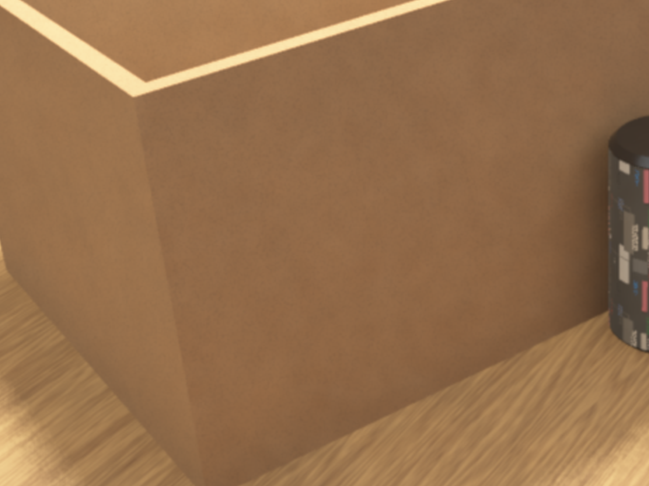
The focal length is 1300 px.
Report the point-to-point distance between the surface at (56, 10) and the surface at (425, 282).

12.4 inches

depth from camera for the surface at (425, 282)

26.8 inches

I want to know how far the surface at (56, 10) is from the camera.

32.5 inches

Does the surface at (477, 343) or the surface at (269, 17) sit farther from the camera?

the surface at (269, 17)

